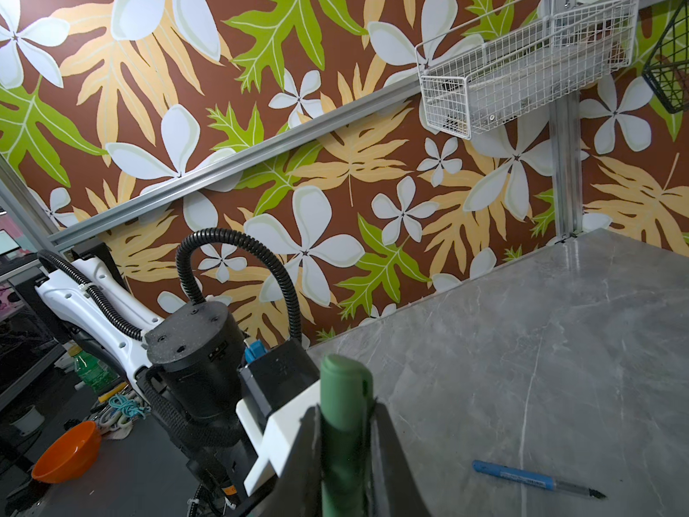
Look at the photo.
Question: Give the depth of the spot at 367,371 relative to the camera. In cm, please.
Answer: It's roughly 8.8 cm from the lens.

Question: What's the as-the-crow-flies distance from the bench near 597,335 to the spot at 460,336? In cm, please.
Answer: About 19.4 cm apart.

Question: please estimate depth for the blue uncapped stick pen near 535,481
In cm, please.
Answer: Close to 32.1 cm.

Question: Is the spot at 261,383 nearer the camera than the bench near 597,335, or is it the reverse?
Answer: Looks like the spot at 261,383.

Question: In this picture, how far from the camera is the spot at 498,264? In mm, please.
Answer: Depth: 736 mm.

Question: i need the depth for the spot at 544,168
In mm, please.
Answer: It's roughly 661 mm from the lens.

